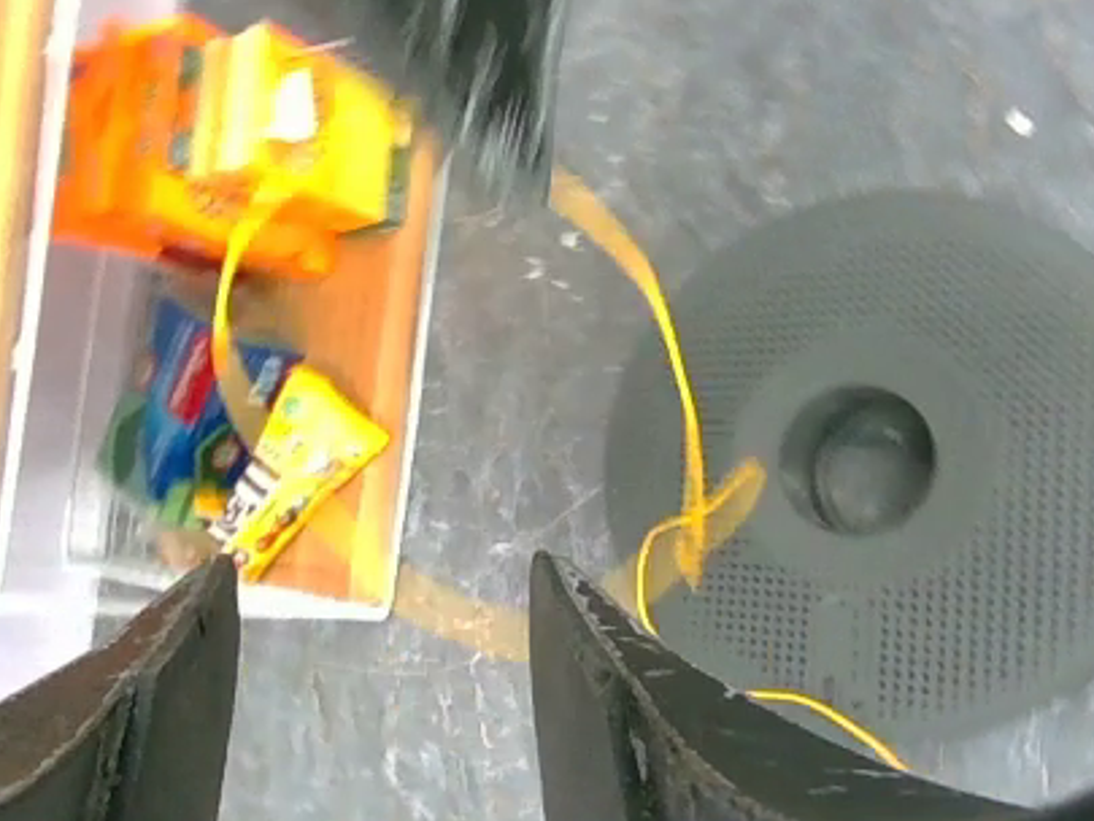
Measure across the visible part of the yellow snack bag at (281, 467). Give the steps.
Actual span ≈ 11.0 cm
Endpoints: (214, 536), (346, 401)
Span in the image = √((346 - 214)² + (536 - 401)²) = 189 px
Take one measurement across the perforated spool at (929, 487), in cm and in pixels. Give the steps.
Actual span ≈ 18.8 cm
Endpoints: (914, 734), (948, 195)
Span in the image = √((948 - 914)² + (734 - 195)²) = 540 px
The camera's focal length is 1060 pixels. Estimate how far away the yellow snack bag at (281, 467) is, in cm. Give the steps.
Depth = focal length × actual span / span in the image = 1060 × 11.0 / 189 = 61.7 cm
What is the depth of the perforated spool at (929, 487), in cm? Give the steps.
Depth = focal length × actual span / span in the image = 1060 × 18.8 / 540 = 36.9 cm
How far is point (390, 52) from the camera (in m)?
0.215
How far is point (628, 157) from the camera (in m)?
0.528
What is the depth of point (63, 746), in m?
0.082
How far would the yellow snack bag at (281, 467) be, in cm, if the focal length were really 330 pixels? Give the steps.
Depth = focal length × actual span / span in the image = 330 × 11.0 / 189 = 19.2 cm
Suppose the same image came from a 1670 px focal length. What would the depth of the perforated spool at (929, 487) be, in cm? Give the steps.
Depth = focal length × actual span / span in the image = 1670 × 18.8 / 540 = 58.1 cm
